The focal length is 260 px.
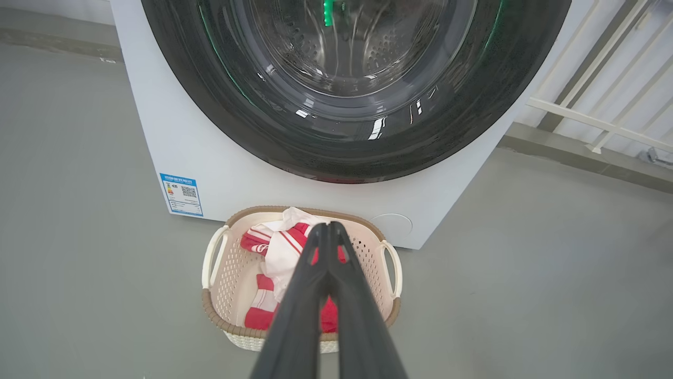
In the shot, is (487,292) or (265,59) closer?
(265,59)

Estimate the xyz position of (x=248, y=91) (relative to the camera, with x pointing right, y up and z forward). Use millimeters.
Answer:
(-117, 123, 343)

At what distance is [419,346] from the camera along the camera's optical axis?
1.489 ft

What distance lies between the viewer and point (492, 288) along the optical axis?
0.582m

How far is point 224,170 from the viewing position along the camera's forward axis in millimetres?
454

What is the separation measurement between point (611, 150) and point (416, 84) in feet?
4.861

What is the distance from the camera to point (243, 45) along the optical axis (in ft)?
1.076

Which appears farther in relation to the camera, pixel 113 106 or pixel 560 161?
pixel 560 161

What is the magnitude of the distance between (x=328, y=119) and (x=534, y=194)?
3.147ft

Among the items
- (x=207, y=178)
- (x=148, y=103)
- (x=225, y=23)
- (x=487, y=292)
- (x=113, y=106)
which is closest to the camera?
(x=225, y=23)

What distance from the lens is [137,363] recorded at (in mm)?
358

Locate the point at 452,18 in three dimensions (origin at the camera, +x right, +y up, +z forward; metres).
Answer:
(0.142, 0.199, 0.303)

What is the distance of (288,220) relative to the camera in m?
0.437

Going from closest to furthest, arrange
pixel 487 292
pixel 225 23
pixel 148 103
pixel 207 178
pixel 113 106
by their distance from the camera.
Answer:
pixel 225 23 → pixel 148 103 → pixel 207 178 → pixel 487 292 → pixel 113 106

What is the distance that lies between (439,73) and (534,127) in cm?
125.0

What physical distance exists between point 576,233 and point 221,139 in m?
1.095

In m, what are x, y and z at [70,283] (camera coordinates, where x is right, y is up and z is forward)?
(-0.459, -0.174, 0.415)

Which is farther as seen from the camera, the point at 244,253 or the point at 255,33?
the point at 244,253

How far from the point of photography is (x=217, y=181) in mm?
472

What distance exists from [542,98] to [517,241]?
84.8cm

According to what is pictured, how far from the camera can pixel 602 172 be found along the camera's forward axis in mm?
1158

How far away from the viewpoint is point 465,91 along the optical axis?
12.74 inches

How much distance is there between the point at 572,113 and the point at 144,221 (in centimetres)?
161.3
